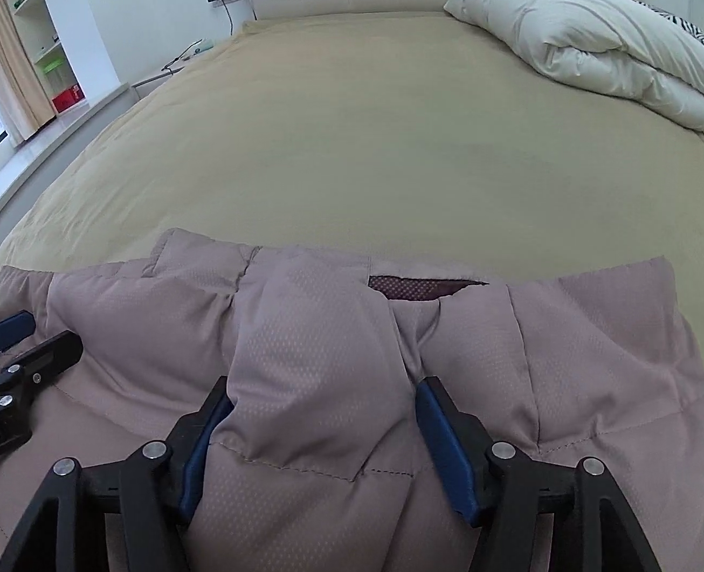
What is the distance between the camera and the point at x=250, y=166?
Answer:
369 mm
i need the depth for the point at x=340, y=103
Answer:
467 mm
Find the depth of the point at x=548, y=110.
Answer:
449 mm
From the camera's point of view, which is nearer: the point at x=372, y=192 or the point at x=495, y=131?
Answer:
The point at x=372, y=192
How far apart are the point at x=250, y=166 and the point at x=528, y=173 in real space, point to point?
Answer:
323 mm
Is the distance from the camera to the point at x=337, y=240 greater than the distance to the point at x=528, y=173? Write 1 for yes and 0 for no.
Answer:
0
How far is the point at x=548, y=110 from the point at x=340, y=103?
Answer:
361 mm
